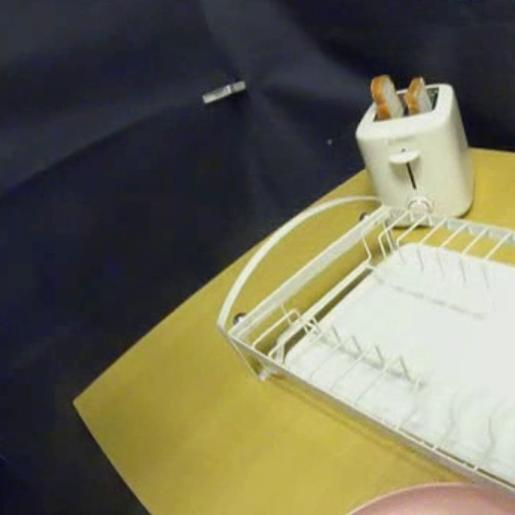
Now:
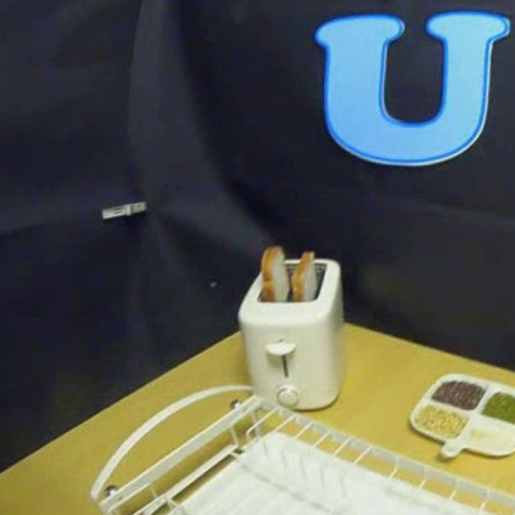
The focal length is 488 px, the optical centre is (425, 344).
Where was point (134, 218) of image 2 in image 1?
[236, 97]
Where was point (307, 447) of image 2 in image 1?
[445, 252]
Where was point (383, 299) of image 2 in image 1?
[502, 122]
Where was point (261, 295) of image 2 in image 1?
[376, 117]
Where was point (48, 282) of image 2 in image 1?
[158, 169]
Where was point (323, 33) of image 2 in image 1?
out of view
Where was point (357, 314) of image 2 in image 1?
[479, 137]
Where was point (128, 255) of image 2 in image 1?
[237, 131]
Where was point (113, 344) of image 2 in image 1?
[238, 218]
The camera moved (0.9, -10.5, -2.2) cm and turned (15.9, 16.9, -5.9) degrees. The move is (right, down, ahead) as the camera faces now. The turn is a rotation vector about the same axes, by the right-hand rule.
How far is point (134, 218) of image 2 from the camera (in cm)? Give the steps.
Match in image 1: (236, 97)
Lens distortion: too large to triangulate
Estimated depth ≈ 81.7 cm
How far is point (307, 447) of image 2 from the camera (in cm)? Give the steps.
Match in image 1: (445, 252)
Lens distortion: too large to triangulate
Estimated depth ≈ 56.4 cm
